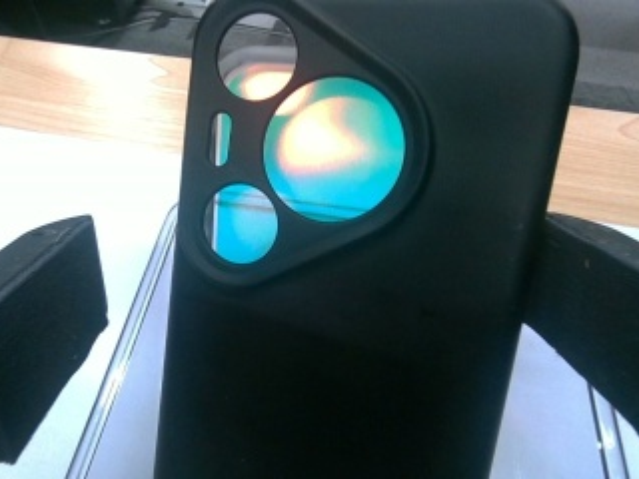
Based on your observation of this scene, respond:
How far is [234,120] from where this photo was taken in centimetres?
9.5

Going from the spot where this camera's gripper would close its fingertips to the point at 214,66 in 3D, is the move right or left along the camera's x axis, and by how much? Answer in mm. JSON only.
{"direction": "left", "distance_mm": 20}

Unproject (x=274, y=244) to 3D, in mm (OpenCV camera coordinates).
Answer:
(-10, 1, 97)

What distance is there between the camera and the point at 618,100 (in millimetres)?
1363

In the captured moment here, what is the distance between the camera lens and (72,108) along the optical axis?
263 millimetres

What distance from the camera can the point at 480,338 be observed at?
0.095 m

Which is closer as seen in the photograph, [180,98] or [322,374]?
[322,374]

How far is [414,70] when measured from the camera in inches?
3.60

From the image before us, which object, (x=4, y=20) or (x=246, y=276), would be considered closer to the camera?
(x=246, y=276)

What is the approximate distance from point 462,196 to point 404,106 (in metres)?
0.022

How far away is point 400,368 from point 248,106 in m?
0.067

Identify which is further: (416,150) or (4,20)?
(4,20)

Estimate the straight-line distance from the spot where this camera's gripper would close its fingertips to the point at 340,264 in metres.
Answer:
0.017

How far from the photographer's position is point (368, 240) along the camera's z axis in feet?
0.314

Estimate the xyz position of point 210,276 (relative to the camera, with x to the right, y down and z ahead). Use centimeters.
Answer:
(-2.5, 0.9, 9.9)

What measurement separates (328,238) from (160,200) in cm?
13.0

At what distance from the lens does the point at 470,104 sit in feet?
0.300

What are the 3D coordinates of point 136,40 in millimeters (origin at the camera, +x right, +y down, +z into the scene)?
(-608, -662, 1388)

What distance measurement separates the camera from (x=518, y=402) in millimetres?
158

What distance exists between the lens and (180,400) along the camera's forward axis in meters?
0.103

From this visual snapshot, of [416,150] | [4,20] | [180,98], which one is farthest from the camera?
[4,20]

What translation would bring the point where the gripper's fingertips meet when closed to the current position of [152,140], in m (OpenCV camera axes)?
(-0.098, -0.065, 0.137)

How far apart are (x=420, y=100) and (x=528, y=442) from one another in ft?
0.405

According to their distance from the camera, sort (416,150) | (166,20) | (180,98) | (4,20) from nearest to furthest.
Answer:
1. (416,150)
2. (180,98)
3. (4,20)
4. (166,20)

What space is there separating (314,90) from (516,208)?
0.154 feet

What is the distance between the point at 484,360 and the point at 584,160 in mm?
208

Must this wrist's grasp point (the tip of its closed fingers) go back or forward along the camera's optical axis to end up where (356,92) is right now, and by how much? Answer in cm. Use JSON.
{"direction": "back", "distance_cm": 2.0}
